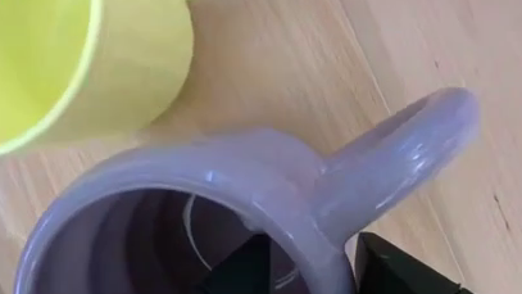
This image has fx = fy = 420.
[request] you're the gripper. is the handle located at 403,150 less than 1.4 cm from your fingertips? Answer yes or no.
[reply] no
